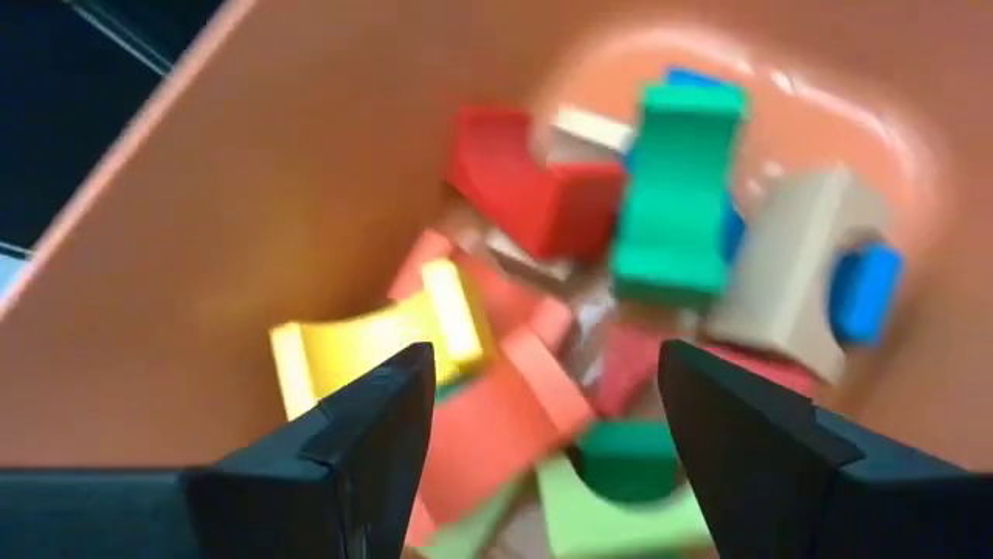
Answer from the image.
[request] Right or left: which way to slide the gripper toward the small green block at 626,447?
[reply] right
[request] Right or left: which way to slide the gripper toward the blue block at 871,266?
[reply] right
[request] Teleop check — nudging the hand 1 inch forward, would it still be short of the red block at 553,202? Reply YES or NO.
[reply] YES
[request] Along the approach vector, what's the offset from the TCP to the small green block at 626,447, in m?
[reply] 0.026 metres
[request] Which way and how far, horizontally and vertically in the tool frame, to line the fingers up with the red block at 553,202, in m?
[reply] 0.005 metres to the right, 0.027 metres up
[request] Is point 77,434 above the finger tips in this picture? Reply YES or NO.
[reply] NO
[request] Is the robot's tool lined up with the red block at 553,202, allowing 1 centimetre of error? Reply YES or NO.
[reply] NO
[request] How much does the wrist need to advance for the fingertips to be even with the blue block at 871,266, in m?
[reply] 0.041 metres
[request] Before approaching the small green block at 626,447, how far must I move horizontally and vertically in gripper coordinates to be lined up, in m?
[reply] 0.027 metres to the right, 0.040 metres down
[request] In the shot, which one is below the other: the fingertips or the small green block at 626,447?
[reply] the small green block at 626,447
